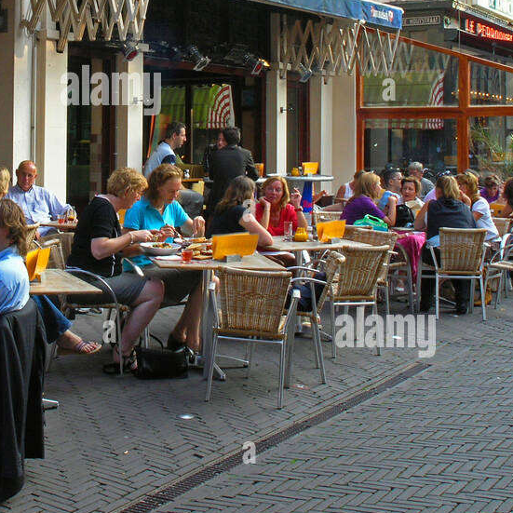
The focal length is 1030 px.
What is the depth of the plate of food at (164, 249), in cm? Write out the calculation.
Edges: (140, 251), (182, 247)
Real size ≈ 32.4 cm
Apparent size = √((182 - 140)² + (251 - 247)²) = 42 px
Distance = focal length · real size / apparent size = 1030 · 32.4 / 42 = 794.6 cm
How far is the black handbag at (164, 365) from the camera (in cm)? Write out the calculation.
Edges: (136, 363), (188, 364)
Real size ≈ 37.8 cm
Apparent size = √((188 - 136)² + (364 - 363)²) = 52 px
Distance = focal length · real size / apparent size = 1030 · 37.8 / 52 = 748.7 cm
